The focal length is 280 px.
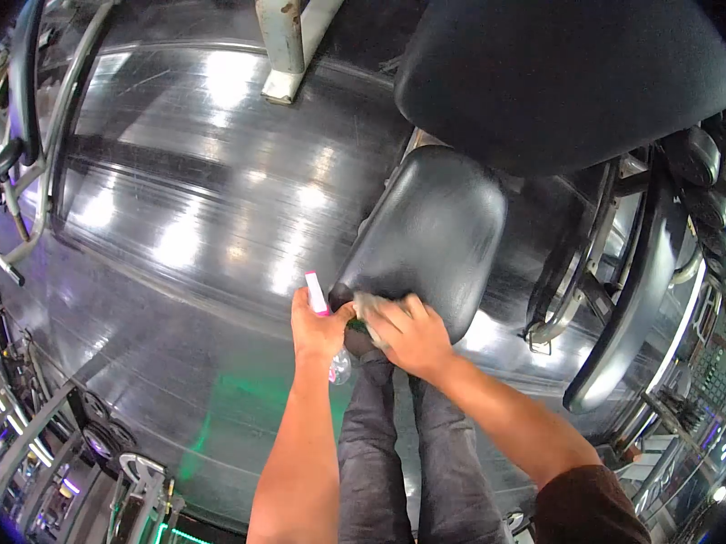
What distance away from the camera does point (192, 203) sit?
2.620ft

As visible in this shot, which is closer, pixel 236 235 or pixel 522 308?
pixel 236 235

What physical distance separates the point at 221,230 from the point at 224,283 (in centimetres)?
18.0

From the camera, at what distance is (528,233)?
3.060ft

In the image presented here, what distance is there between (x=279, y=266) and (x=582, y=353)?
4.975 feet

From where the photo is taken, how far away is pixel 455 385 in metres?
0.334

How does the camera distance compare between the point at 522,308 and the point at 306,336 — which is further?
the point at 522,308

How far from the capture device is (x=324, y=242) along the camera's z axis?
839 millimetres

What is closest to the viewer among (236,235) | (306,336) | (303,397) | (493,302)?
(303,397)

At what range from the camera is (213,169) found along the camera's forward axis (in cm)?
77.3

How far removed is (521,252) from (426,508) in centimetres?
89.1

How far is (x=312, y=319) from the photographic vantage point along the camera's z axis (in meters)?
0.379

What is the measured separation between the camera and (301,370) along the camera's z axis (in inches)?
12.90

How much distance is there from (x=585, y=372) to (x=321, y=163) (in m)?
1.045

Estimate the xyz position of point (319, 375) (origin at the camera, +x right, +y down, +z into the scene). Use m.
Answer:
(-0.055, 0.129, 0.331)

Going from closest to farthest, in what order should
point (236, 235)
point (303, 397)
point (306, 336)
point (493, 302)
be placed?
point (303, 397)
point (306, 336)
point (236, 235)
point (493, 302)

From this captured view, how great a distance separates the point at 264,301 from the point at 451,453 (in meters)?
0.706

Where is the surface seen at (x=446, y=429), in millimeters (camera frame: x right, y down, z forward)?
(193, 362, 552)

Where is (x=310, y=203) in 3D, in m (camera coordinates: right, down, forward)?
(-0.156, -0.207, 0.813)

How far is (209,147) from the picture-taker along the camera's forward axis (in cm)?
75.4

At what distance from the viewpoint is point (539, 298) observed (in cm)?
98.7

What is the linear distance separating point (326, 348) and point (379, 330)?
0.077m

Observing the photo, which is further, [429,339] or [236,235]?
[236,235]
